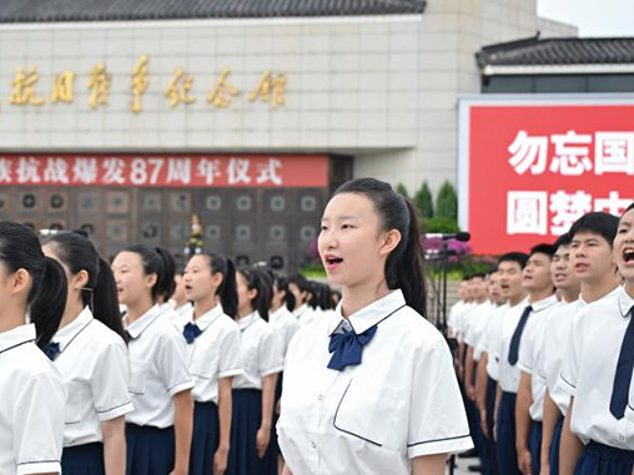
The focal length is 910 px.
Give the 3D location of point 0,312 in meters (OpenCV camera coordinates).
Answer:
(-0.73, 0.17, 2.04)

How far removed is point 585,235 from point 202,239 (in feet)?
51.2

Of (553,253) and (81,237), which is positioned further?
(553,253)

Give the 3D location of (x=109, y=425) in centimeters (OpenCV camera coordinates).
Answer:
(-61, 55, 263)

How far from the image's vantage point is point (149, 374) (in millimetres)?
3315

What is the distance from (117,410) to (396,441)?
3.52 ft

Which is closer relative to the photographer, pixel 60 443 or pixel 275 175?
pixel 60 443

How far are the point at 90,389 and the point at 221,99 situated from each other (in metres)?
16.0

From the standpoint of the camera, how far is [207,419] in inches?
160

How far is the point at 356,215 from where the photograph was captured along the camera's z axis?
6.55ft

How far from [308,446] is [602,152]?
16.3 meters

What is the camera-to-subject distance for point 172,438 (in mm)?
3404

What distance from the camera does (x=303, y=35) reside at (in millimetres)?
18214

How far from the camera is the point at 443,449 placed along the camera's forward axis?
72.9 inches

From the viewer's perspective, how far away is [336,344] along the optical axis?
2.00 meters

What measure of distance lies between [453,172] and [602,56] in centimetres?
358

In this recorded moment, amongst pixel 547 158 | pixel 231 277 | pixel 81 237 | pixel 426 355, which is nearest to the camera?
pixel 426 355

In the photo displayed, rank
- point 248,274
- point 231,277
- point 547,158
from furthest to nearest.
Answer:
point 547,158 → point 248,274 → point 231,277

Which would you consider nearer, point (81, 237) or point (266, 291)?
point (81, 237)

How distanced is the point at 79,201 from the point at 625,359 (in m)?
17.4

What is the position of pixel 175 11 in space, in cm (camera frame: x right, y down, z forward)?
(-292, -465, 1864)

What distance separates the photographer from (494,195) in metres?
17.5

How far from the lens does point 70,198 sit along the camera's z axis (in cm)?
1902
